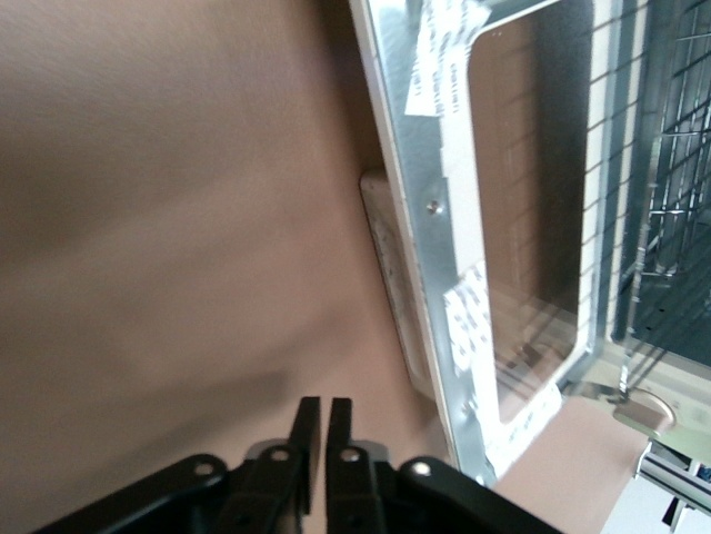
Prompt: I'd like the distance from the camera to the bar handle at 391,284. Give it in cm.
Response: 20.1 centimetres.

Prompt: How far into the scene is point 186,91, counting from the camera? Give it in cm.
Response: It's 12.6 centimetres away.

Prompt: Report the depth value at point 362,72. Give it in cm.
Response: It's 16.5 centimetres away.

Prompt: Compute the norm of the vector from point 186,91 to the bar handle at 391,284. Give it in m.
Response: That's roughly 0.117 metres.

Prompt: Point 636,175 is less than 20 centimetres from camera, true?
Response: No.

